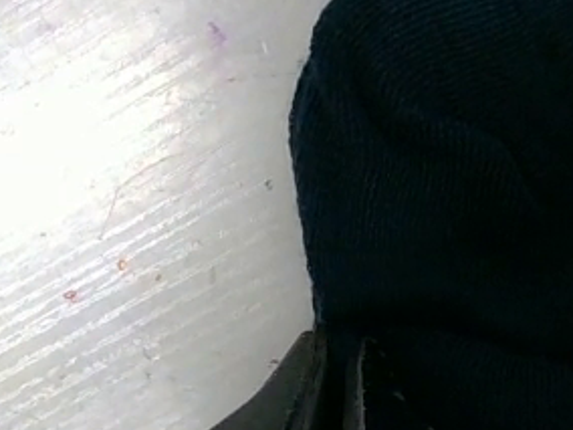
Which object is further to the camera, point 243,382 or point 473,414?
point 243,382

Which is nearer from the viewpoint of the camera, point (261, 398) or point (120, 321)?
point (261, 398)

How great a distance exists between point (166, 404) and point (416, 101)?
0.08 meters

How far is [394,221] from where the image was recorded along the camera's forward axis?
0.14 m

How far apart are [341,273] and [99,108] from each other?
5.6 centimetres

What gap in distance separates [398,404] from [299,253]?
57mm

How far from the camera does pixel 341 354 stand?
0.13 meters

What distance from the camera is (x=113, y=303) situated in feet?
0.53

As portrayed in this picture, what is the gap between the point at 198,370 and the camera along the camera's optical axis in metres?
0.16

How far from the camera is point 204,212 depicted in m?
0.16

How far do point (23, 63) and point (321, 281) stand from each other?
70 millimetres

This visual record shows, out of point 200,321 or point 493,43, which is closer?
point 493,43

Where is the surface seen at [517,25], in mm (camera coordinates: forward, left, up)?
(140, -41, 34)

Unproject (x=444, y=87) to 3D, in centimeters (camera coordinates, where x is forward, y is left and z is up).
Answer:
(14.2, -2.9, 2.3)

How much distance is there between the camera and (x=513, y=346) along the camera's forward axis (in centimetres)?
14.7

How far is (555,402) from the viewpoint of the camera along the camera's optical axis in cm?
13.8

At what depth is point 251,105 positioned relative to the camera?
0.509 feet
